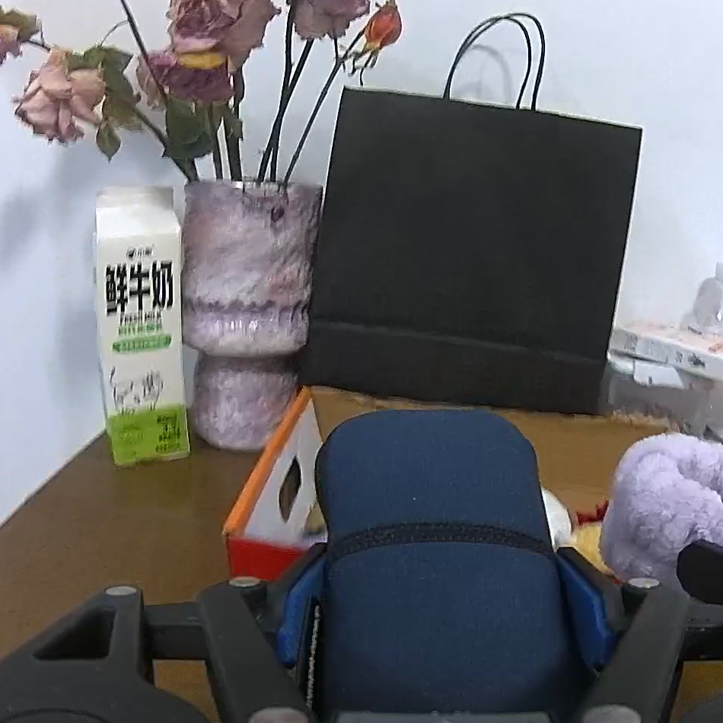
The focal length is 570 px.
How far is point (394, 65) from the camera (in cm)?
47.7
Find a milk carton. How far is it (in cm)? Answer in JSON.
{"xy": [138, 258], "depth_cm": 38.7}
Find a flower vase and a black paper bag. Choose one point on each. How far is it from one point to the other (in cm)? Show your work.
Flower vase: pixel (248, 237), depth ≈ 41.6 cm
Black paper bag: pixel (472, 237), depth ≈ 44.0 cm
Difference in the image plane ≈ 17.8 cm
Depth difference = 44.0 − 41.6 = 2.4 cm
Straight-line distance = √(difference in the image plane² + depth difference²) = √(17.8² + 2.4²) = 18.0 cm
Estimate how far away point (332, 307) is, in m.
0.457
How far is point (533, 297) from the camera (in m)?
0.454
